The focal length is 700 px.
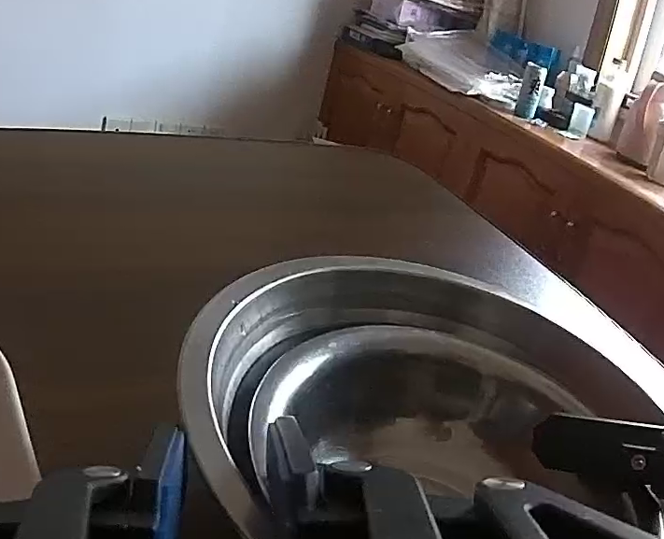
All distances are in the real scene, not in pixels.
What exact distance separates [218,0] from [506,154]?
1.01 meters

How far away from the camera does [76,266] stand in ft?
0.95

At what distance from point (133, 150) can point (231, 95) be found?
1851mm

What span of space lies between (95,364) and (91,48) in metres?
1.92

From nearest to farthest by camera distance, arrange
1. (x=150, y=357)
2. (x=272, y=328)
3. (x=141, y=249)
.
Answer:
(x=272, y=328)
(x=150, y=357)
(x=141, y=249)

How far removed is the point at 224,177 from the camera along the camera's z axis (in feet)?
1.39

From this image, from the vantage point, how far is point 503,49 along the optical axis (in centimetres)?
197.4

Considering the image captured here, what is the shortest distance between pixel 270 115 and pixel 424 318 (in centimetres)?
215.4

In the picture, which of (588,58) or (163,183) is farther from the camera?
(588,58)

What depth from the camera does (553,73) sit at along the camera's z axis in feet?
6.16

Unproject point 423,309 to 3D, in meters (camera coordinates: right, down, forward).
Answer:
(0.030, 0.013, 0.224)

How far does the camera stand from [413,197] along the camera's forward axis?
490 millimetres

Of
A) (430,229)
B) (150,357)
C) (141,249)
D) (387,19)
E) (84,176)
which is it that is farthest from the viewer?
(387,19)

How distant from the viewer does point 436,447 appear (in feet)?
0.68

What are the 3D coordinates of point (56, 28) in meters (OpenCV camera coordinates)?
(-0.788, -0.714, 1.827)

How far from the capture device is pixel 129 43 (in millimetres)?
1956

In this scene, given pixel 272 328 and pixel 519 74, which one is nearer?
pixel 272 328

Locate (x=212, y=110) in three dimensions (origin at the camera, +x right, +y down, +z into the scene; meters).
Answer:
(-0.382, -0.518, 2.193)

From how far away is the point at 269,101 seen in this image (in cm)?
227.1

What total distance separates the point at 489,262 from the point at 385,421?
24.2 centimetres

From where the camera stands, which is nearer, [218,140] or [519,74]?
[218,140]

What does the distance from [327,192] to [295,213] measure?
0.164 feet

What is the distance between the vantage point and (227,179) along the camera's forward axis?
42.5 centimetres
